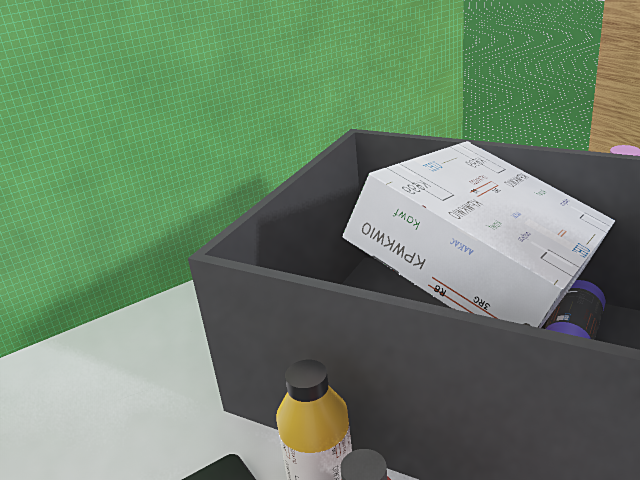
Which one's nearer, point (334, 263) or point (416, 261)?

Pretty sure it's point (416, 261).

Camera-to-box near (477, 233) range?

Looks like 0.480 m.

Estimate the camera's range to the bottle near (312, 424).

About 0.463 m from the camera.

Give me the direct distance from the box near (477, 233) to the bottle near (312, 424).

Roughly 0.181 m in a straight line.

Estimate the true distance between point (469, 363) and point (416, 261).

Close to 0.093 m.

